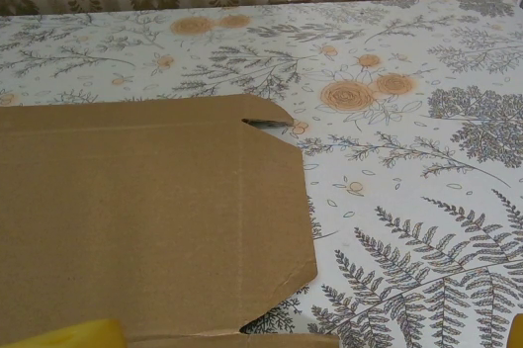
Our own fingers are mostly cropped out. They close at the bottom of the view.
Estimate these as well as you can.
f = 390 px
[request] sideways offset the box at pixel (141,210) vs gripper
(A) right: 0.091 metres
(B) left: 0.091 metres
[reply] B
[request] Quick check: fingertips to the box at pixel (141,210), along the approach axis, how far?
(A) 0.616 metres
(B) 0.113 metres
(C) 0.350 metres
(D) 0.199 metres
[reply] B
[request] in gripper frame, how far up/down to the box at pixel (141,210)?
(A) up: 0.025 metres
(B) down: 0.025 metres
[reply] B
